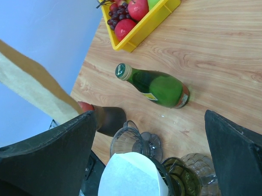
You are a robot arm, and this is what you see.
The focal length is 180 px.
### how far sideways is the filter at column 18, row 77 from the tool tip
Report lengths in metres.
left 0.108 m

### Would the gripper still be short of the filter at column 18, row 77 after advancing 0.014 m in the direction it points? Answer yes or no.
yes

